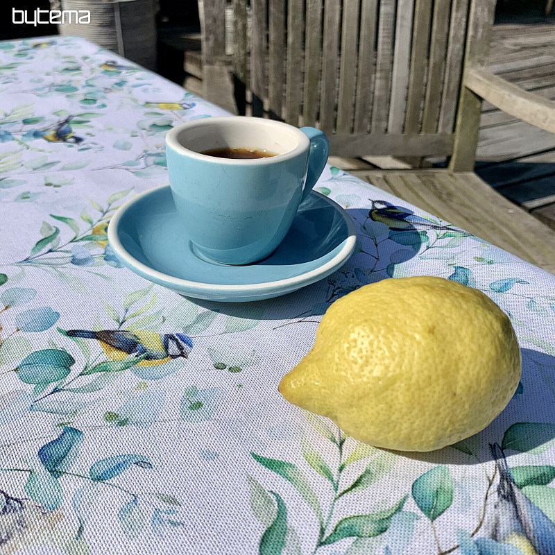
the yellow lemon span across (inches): 2.5
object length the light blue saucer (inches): 4.5
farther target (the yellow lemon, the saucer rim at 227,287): saucer rim
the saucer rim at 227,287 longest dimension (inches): 4.1
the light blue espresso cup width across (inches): 2.7
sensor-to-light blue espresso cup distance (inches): 15.9
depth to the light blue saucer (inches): 16.3
